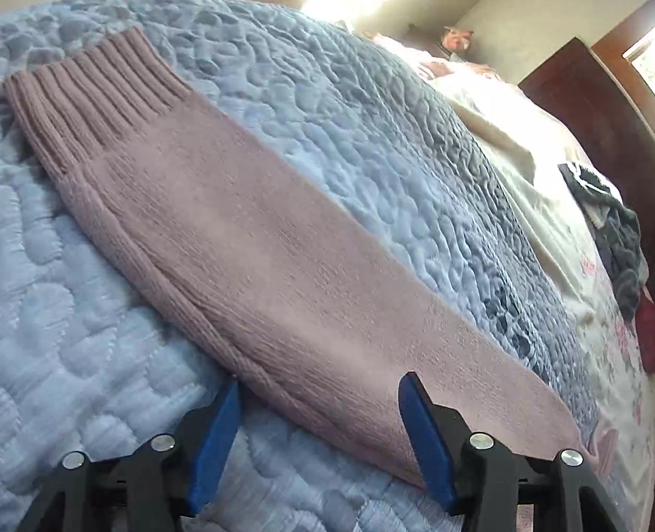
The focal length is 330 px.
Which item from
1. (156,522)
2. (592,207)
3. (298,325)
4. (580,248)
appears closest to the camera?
(156,522)

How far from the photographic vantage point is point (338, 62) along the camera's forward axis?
277 millimetres

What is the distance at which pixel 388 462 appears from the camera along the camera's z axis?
0.424ft

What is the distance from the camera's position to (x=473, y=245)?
274mm

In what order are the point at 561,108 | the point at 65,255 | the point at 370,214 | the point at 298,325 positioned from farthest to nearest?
the point at 561,108 > the point at 370,214 > the point at 298,325 > the point at 65,255

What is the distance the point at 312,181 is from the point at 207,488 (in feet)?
0.551

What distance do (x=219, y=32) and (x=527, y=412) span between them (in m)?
0.398

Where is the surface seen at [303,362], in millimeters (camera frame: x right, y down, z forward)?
(-10, 38, 126)

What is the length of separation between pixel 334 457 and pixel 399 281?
0.368 feet

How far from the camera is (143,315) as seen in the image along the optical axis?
101 millimetres

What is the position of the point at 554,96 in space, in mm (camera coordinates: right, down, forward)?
(1094, -847, 1136)

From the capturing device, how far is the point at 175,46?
169 millimetres

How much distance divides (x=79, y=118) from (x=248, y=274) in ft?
0.382

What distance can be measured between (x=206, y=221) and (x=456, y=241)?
0.675ft

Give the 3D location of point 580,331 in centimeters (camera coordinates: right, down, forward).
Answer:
(43.6, 10.1, 42.8)

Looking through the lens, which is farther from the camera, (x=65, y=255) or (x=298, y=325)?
(x=298, y=325)

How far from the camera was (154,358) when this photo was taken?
0.316ft

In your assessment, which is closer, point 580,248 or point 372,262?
point 372,262

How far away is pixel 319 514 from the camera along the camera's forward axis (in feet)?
0.334

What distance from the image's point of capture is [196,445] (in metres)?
0.070

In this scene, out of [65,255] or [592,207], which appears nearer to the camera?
[65,255]

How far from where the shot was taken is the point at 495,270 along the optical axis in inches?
11.01

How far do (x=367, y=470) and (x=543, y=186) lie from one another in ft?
2.456
